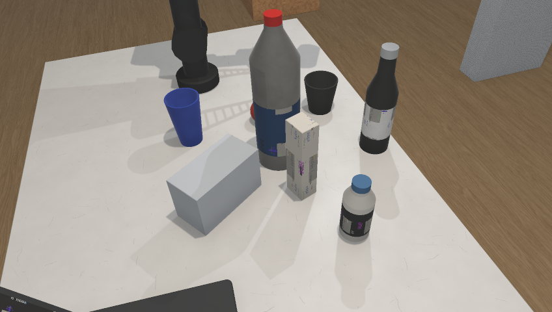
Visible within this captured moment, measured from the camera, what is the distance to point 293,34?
4.066 feet

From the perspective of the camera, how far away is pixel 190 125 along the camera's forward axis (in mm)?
839

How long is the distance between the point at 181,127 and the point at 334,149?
322 millimetres

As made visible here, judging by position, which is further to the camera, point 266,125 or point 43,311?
point 266,125

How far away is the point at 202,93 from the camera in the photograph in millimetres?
1029

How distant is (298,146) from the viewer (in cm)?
67.7

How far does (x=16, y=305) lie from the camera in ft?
1.729

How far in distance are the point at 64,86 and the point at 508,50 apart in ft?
7.118

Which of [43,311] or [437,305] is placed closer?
[43,311]

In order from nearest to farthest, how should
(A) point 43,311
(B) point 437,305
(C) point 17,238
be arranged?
(A) point 43,311, (B) point 437,305, (C) point 17,238

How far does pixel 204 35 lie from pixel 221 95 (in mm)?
151

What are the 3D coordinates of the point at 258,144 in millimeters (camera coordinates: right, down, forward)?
(-34, -23, 802)

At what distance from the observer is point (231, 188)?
2.338 ft

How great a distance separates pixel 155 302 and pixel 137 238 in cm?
14.2

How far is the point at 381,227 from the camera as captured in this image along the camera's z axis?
0.713m

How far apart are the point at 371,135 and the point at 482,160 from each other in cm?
126.3

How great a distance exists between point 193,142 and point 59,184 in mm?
277

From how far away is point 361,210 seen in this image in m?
0.633

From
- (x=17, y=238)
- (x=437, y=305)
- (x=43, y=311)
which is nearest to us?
(x=43, y=311)

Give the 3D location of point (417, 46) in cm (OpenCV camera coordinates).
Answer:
(90.4, -70.0, 259.2)

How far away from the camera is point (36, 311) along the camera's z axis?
548 mm

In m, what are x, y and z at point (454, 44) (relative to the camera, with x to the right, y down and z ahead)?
(1.141, -0.713, 2.593)
